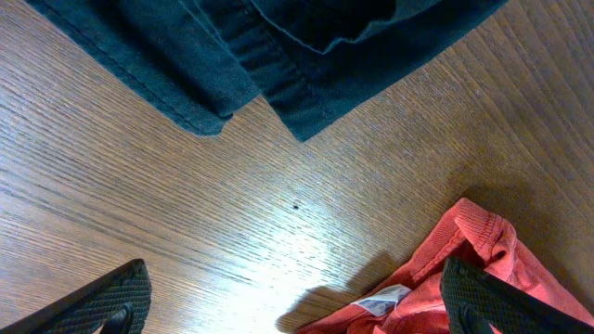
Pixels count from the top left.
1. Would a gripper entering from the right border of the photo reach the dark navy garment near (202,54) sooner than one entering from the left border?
no
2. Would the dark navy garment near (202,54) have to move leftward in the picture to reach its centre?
no
